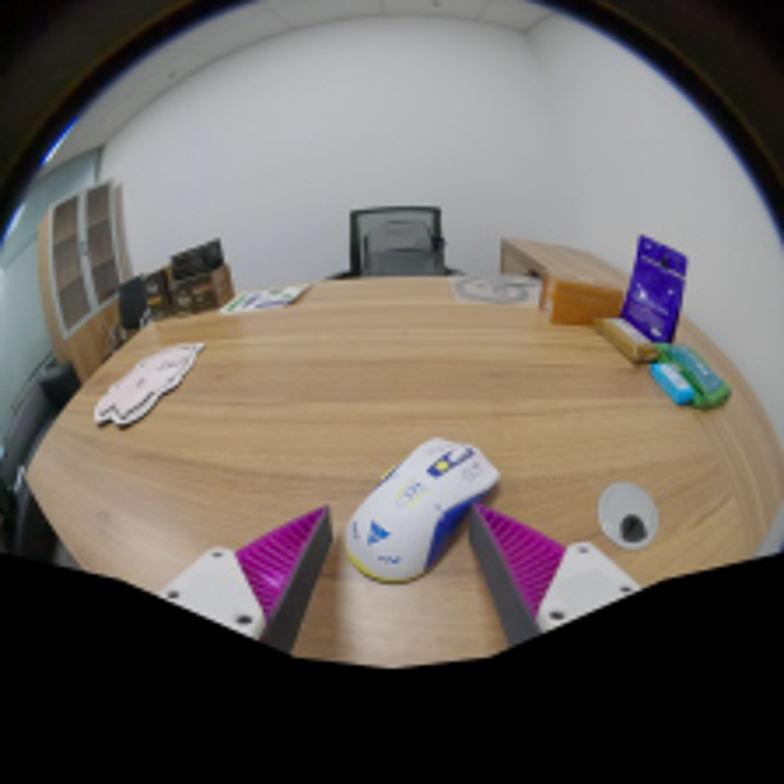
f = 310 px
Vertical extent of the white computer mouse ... 1.8 in
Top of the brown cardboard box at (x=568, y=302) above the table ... 2.6 in
